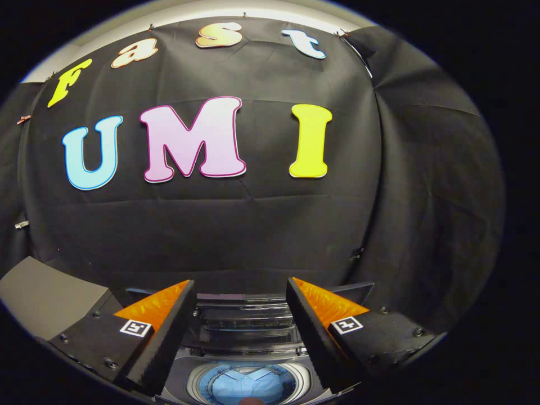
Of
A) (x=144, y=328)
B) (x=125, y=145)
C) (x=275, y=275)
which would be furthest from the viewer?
(x=275, y=275)

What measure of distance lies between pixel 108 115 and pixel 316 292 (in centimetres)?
84.1

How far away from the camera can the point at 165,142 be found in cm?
52.5

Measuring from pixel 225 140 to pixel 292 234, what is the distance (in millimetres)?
483

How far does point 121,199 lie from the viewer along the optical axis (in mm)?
520

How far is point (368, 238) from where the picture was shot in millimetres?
848

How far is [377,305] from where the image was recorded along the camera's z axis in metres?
0.69

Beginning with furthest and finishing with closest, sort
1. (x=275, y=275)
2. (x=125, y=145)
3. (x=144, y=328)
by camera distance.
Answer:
(x=275, y=275), (x=125, y=145), (x=144, y=328)

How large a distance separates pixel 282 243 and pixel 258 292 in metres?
0.31

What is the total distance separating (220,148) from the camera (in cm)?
58.5

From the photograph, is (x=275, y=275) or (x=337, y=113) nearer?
(x=337, y=113)

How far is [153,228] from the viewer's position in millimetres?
585

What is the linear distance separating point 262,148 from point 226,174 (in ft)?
0.54

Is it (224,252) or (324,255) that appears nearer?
(224,252)

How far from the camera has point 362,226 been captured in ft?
2.73

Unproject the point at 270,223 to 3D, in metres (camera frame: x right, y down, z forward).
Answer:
(0.002, 0.089, 0.701)

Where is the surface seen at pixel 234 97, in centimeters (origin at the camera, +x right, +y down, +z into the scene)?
(-10.7, -43.0, 54.7)

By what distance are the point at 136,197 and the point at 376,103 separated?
1177 millimetres

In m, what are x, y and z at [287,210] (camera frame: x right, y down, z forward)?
(0.069, 0.035, 0.707)

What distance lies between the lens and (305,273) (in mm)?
810

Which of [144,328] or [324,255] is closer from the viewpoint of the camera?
[144,328]

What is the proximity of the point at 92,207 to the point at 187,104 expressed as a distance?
594mm

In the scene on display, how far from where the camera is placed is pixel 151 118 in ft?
1.59
